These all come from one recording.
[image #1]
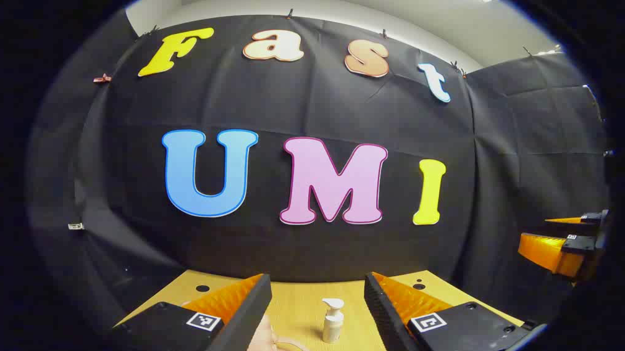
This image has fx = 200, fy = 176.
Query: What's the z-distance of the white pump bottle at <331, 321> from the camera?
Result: about 0.324 m
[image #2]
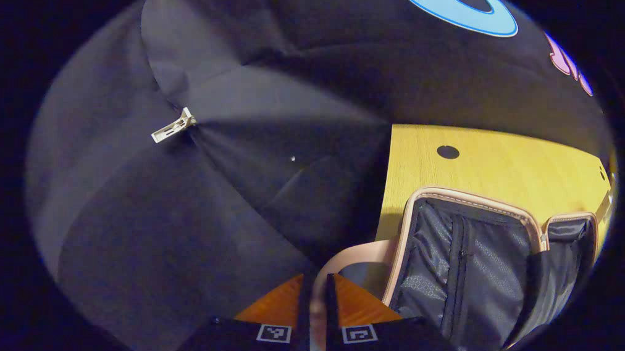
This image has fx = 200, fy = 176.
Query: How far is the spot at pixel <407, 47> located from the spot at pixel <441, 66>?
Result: about 0.085 m
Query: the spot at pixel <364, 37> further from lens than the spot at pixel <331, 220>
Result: nope
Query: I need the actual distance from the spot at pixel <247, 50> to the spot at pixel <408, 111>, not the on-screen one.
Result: about 0.409 m
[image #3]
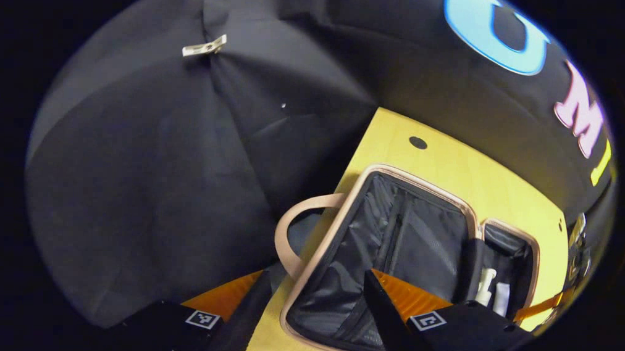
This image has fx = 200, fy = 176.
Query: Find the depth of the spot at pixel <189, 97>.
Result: about 0.312 m
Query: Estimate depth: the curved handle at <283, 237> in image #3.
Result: about 0.237 m
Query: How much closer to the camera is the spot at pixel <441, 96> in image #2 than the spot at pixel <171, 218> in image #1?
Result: 0.239 m
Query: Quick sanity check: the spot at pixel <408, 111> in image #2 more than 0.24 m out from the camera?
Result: yep
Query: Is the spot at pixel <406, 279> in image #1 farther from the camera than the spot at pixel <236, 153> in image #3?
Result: yep
